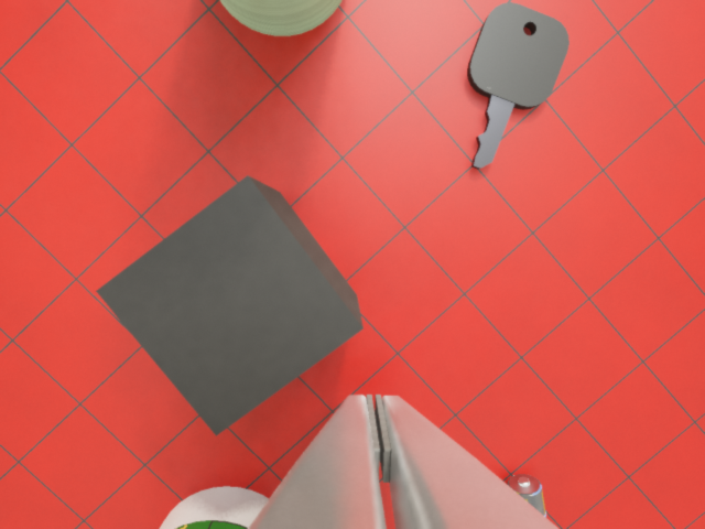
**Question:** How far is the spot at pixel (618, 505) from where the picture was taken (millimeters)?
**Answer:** about 135 millimeters

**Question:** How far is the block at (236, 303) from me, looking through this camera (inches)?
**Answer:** about 3 inches

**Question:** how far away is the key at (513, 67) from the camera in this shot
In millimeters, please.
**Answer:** about 115 millimeters

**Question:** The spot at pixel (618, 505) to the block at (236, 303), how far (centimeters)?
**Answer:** about 15 centimeters

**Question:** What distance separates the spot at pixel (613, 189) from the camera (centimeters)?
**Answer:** about 12 centimeters

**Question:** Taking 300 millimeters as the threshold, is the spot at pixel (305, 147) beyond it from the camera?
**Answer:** no

